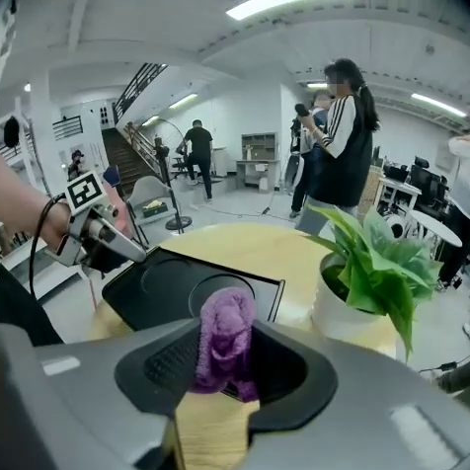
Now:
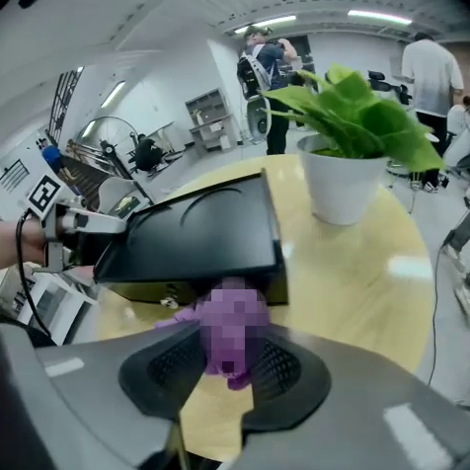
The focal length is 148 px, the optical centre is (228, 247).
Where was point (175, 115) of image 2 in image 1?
[229, 142]
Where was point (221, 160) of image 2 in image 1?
[253, 200]
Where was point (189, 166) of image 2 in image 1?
[223, 192]
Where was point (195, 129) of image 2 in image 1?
[241, 162]
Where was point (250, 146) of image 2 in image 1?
[284, 195]
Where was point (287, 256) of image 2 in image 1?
hidden
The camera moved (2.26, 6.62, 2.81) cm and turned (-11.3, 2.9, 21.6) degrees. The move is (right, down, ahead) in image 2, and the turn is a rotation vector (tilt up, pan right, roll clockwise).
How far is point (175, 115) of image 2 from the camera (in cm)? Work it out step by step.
Match in image 1: (229, 142)
Lens distortion: too large to triangulate
Depth: about 275.4 cm
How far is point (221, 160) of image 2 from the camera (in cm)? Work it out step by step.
Match in image 1: (253, 200)
Lens distortion: too large to triangulate
Depth: about 267.1 cm
